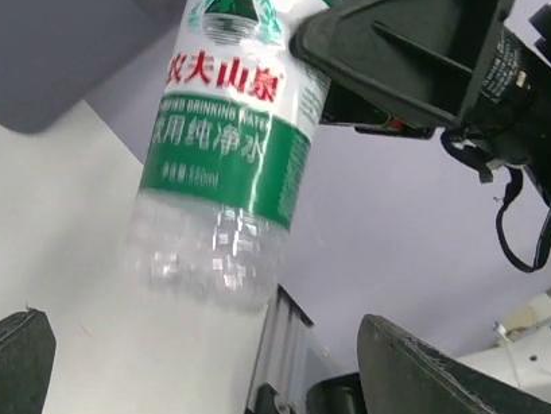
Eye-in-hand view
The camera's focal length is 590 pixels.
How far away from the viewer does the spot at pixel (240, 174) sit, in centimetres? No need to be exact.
Roughly 21cm.
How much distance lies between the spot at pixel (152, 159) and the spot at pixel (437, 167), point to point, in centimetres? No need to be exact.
Looks like 63cm.
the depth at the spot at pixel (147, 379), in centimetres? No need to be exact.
It's roughly 56cm from the lens.
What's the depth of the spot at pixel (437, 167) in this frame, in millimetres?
Roughly 798mm.
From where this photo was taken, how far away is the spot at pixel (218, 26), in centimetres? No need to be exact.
Maybe 22cm.
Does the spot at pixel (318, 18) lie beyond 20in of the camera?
No
